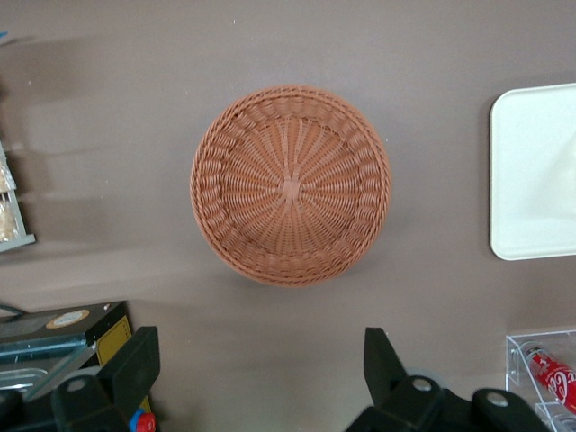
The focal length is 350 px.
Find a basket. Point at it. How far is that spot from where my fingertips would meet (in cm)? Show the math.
Where the fingertips would meet: at (264, 332), depth ≈ 16.3 cm
Basket: at (291, 179), depth ≈ 54.7 cm
Forward = object depth − fingertip depth = 54.7 − 16.3 = 38.4 cm
Right of the fingertips ≈ 1.3 cm
Down from the fingertips ≈ -11.7 cm
Straight-line distance = √(forward² + right² + down²) = √(38.4² + 1.3² + (-11.7)²) = 40.2 cm
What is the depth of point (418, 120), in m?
0.536
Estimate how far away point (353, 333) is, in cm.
60.5
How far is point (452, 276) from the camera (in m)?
0.581
